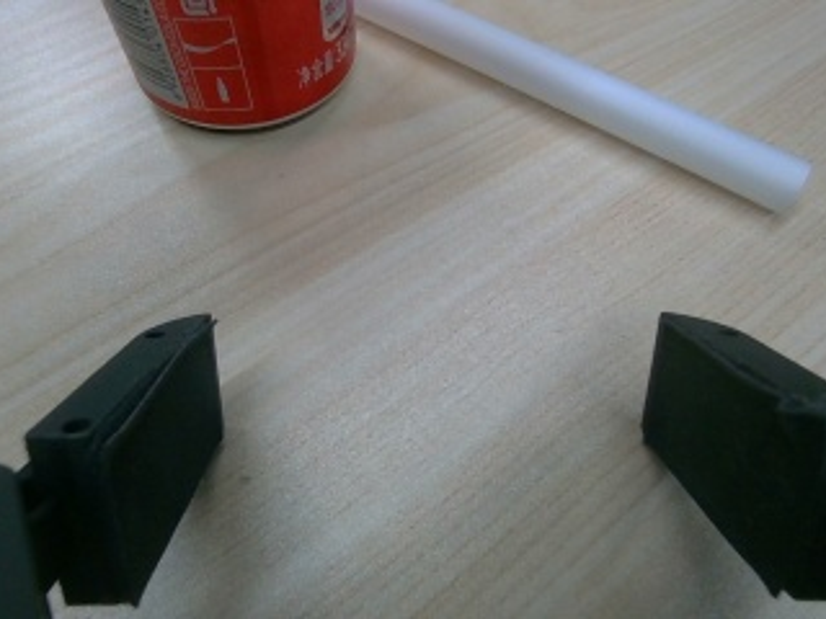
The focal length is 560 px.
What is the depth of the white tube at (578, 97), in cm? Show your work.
Actual span ≈ 1.2 cm
Opposite edges: (571, 115), (592, 68)
Apparent span = sqrt((592 - 571)^2 + (115 - 68)^2) = 51 px
Distance = focal length * actual span / apparent span = 560 * 1.2 / 51 = 13.2 cm
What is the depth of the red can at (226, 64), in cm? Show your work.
Actual span ≈ 5.1 cm
Opposite edges: (130, 64), (352, 64)
Apparent span = 352 - 130 = 222 px
Distance = focal length * actual span / apparent span = 560 * 5.1 / 222 = 12.9 cm
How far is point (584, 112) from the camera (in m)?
0.142
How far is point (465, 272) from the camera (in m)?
0.120
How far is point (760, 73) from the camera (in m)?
0.153
